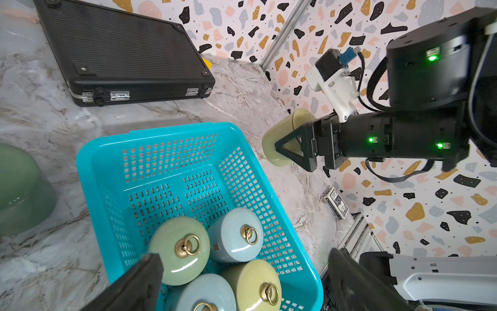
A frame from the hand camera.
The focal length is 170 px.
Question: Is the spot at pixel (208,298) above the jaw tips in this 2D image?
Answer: no

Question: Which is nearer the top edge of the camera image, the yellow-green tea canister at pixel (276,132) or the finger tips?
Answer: the yellow-green tea canister at pixel (276,132)

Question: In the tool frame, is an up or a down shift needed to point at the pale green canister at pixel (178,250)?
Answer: down

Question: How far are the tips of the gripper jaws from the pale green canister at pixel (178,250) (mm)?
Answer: approx. 159 mm

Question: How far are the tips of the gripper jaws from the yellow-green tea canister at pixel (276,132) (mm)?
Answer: approx. 258 mm

